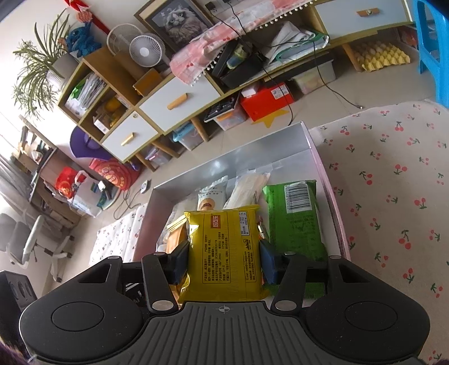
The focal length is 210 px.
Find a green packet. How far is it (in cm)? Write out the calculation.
Location: (295, 216)
Edge pixels: (268, 226), (318, 219)
Size in the image = sqrt((318 - 268)^2 + (226 - 219)^2) = 50 px
Real size: about 4.1 cm
Distance = focal length * real size / size in the image = 210 * 4.1 / 50 = 17.2 cm
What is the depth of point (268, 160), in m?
0.267
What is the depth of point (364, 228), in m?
0.160
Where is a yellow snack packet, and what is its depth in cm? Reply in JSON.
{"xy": [224, 250], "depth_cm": 11.6}
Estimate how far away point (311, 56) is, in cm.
66.2
